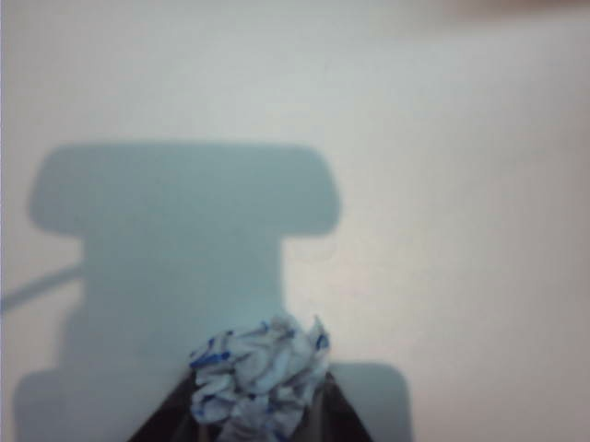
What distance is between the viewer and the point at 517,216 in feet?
0.39

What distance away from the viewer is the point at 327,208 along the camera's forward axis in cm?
11.8

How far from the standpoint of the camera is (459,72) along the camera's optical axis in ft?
0.40

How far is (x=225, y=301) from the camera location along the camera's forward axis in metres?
0.12

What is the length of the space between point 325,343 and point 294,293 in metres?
0.02

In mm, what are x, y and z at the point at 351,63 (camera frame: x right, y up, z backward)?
(14, 45, -120)

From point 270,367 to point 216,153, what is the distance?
0.196 feet

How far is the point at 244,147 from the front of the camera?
11.8 cm

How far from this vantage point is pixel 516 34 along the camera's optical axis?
0.12 meters

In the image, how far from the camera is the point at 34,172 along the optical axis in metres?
0.12

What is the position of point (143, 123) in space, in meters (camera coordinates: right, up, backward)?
(-0.045, 0.028, -0.118)

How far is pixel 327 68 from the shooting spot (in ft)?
0.39

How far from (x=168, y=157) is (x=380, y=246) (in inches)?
2.54

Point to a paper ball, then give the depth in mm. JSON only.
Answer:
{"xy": [260, 376], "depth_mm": 94}
